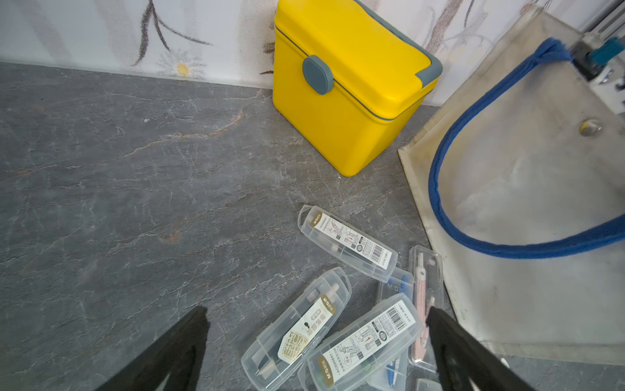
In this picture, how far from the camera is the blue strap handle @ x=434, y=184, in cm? About 27.9 cm.
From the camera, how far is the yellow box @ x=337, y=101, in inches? About 11.0 in.
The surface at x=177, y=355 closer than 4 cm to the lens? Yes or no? No.
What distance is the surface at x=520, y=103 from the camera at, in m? About 0.211 m.
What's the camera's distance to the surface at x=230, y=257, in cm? About 25.8 cm.
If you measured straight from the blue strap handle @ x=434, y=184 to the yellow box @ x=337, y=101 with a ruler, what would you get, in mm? About 158 mm.
